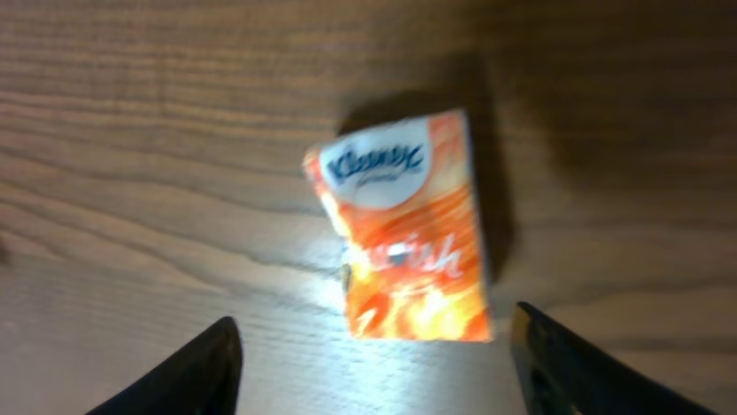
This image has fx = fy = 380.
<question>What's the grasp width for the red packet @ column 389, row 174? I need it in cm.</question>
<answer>I'd say 4.3 cm.</answer>
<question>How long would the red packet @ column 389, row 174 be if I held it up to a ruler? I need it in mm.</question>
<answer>Maybe 70 mm.</answer>
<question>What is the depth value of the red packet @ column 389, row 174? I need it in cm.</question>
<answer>Looks like 11.5 cm.</answer>
